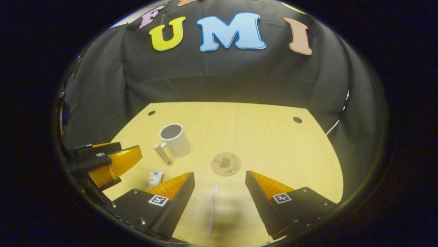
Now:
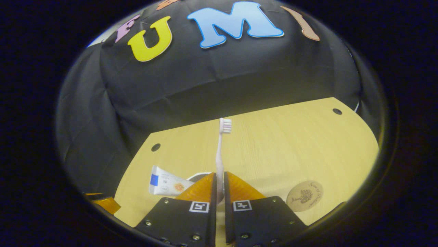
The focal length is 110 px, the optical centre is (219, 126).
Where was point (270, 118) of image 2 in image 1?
[233, 110]
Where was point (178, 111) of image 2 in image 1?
[173, 91]
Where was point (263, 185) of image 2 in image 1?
[202, 145]
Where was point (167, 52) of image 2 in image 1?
[176, 47]
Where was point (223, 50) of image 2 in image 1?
[214, 55]
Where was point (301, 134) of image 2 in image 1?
[247, 125]
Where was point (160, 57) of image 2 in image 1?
[171, 50]
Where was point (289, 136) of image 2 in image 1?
[237, 123]
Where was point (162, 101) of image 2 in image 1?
[164, 82]
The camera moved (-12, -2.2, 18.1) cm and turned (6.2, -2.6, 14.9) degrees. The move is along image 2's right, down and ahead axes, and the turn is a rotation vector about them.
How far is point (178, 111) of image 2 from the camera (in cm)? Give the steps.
In image 1: (173, 91)
Lens distortion: too large to triangulate
Depth by eye ~ 54.6 cm
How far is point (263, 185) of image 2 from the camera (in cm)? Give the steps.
In image 1: (202, 145)
Lens distortion: too large to triangulate
Depth by eye ~ 20.3 cm
